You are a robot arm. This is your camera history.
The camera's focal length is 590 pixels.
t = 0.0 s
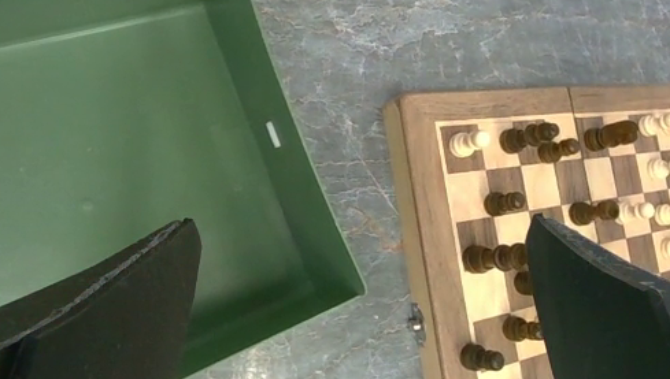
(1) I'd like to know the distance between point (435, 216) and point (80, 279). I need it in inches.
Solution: 10.9 inches.
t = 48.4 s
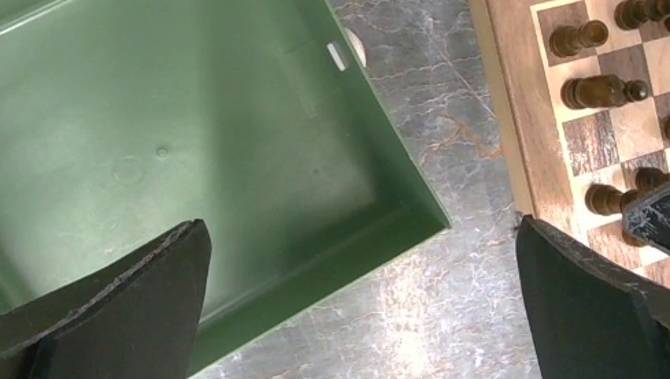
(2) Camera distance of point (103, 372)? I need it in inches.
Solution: 3.6 inches.
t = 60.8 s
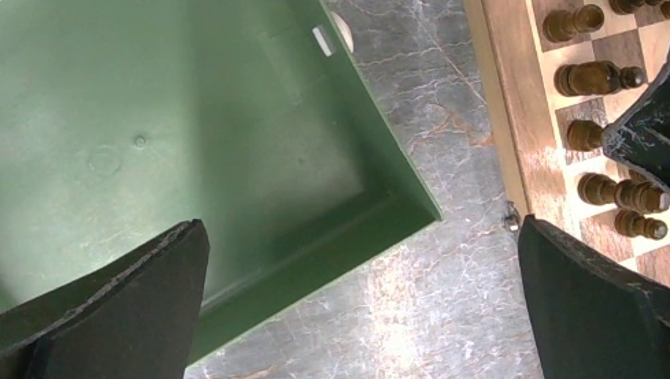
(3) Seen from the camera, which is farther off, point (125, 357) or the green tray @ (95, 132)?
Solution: The green tray @ (95, 132).
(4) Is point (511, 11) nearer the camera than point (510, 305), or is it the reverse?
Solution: Point (511, 11).
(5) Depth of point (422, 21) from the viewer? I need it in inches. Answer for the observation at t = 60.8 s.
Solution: 12.1 inches.
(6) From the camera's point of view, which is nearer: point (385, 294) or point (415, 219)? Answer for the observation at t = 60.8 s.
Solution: Point (415, 219).
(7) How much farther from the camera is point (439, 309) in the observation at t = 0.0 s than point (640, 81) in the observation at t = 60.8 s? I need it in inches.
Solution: 2.9 inches.
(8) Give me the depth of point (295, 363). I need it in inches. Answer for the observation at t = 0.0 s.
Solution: 13.4 inches.
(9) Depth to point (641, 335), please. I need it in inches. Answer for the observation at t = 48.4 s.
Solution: 3.2 inches.
